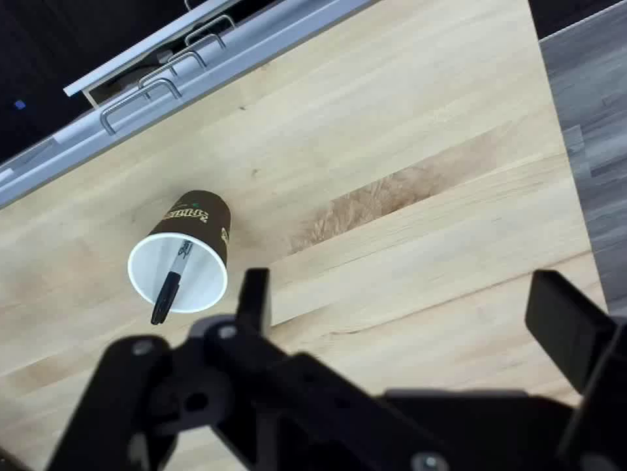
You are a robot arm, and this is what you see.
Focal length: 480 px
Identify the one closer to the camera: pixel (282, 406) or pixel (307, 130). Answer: pixel (282, 406)
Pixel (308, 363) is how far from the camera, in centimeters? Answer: about 9.6 centimeters
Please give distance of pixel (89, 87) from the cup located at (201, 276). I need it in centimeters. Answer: about 83.2 centimeters
